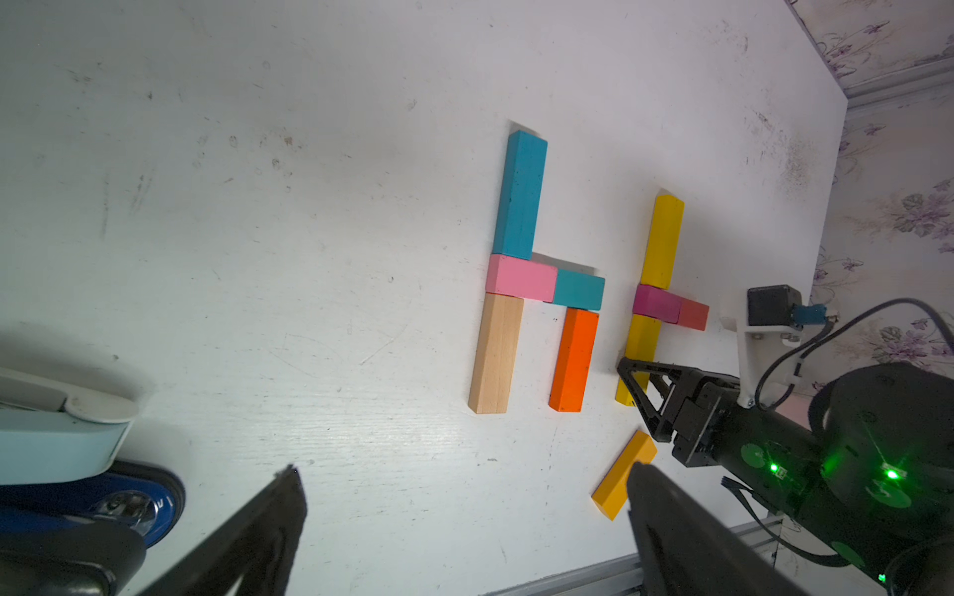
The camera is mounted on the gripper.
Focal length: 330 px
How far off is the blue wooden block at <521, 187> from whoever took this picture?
Measured from the camera, the blue wooden block at <521, 187> is 0.258 m away.
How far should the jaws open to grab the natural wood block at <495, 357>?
To fit around the natural wood block at <495, 357>, the fingers should spread 0.032 m.
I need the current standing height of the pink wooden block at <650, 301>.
The pink wooden block at <650, 301> rises 0.016 m from the table.
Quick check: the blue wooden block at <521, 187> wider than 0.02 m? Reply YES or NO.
YES
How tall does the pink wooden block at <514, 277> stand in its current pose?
As it sits, the pink wooden block at <514, 277> is 0.015 m tall.
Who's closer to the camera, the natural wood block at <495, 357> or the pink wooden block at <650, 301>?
In the comparison between the natural wood block at <495, 357> and the pink wooden block at <650, 301>, the closer to the camera is the natural wood block.
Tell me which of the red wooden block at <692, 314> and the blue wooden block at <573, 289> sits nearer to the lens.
Comparing the red wooden block at <692, 314> and the blue wooden block at <573, 289>, the smaller distance from the camera belongs to the blue wooden block.
